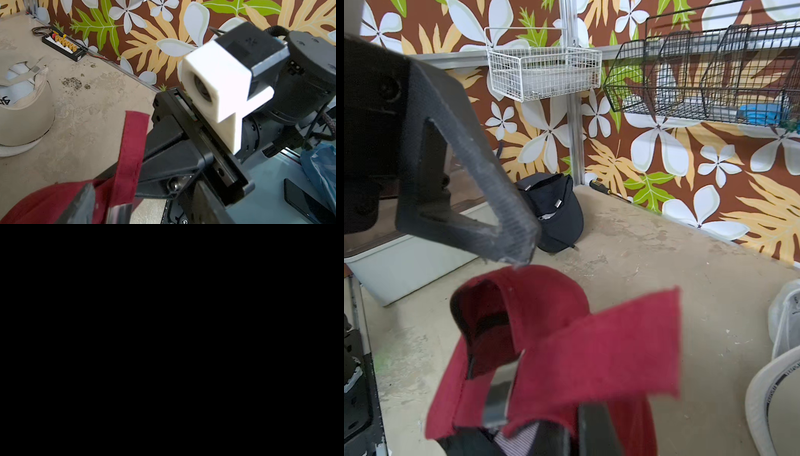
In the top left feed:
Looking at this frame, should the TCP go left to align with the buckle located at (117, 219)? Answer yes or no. Yes.
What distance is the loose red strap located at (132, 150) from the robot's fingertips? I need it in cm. 3 centimeters.
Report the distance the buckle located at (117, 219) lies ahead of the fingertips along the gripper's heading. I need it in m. 0.01 meters.
